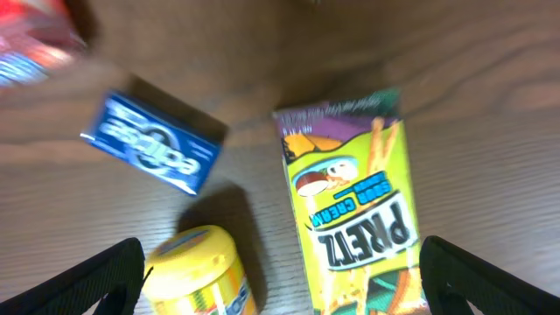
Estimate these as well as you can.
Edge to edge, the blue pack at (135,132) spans 3.7 centimetres.
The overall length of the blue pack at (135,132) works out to 7.6 centimetres.
